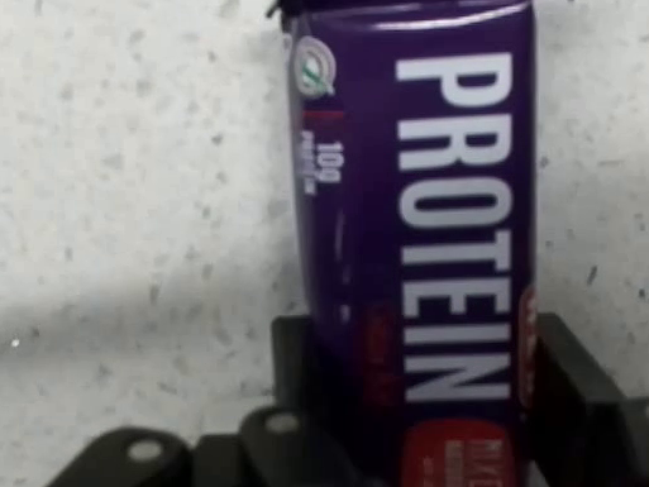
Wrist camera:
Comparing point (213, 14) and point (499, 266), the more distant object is point (213, 14).
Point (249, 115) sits 16.9 centimetres from the camera.
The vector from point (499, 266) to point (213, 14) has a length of 6.8 centimetres.
